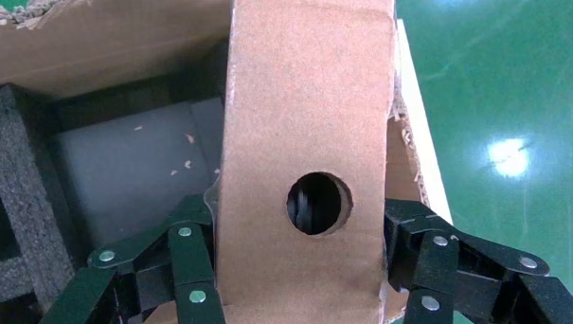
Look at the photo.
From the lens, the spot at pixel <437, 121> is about 0.650m away.
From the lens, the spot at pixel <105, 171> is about 0.512m away.
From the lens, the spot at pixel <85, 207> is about 0.504m away.
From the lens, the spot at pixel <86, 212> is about 0.505m away.
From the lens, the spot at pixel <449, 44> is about 0.649m away.
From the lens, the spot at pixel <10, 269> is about 0.393m away.
